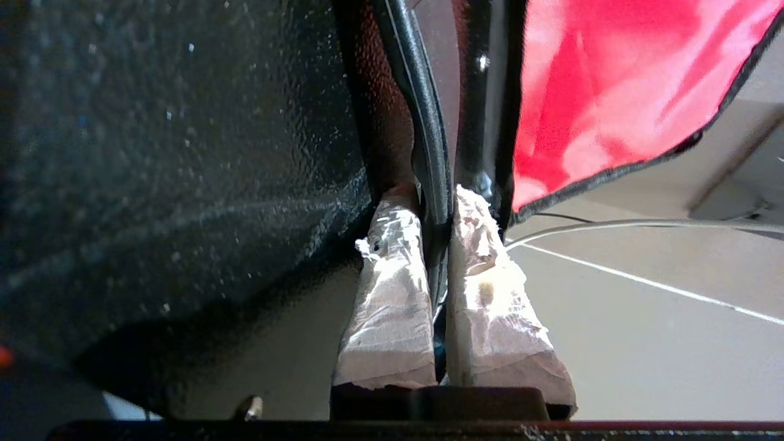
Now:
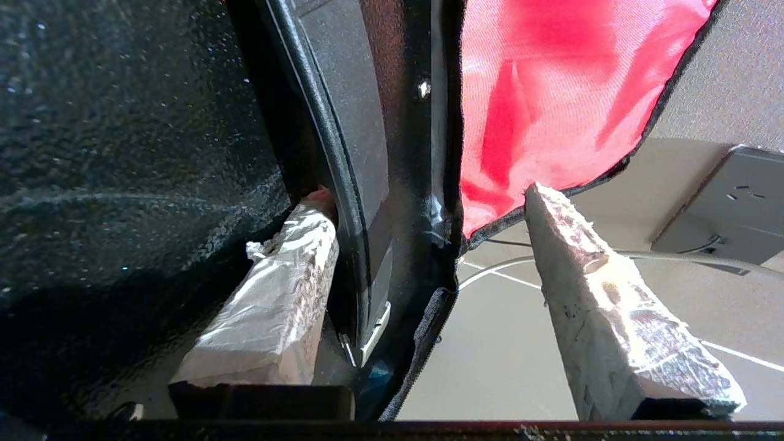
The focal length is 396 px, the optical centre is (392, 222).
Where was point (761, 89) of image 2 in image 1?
out of view
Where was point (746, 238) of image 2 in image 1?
out of view
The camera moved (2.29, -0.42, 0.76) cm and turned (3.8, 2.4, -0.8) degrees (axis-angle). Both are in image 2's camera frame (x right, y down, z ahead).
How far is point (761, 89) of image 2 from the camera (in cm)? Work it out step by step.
Match in image 1: out of view, so can't triangulate
Estimated depth: about 28.4 cm
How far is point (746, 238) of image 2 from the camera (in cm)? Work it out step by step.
Match in image 1: out of view, so can't triangulate
Estimated depth: about 38.4 cm
